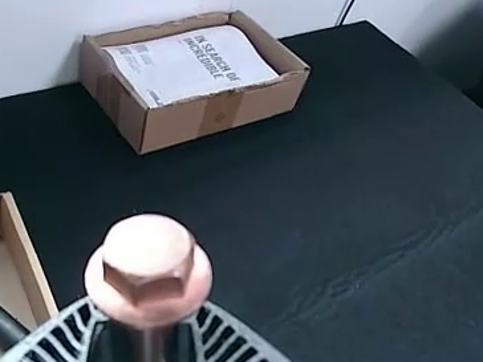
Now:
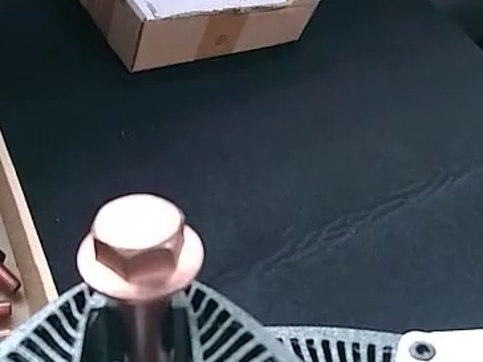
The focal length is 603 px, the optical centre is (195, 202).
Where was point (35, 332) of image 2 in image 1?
on the gripper
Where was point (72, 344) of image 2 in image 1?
on the gripper
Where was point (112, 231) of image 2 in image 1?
moved
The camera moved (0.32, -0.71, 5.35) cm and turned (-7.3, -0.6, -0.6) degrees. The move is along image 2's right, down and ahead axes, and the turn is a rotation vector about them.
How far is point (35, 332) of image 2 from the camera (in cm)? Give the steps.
In image 1: it moves with the camera, so can't triangulate
Depth ~ 10.7 cm
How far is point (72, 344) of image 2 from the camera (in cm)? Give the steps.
In image 1: it moves with the camera, so can't triangulate
Depth ~ 10.6 cm
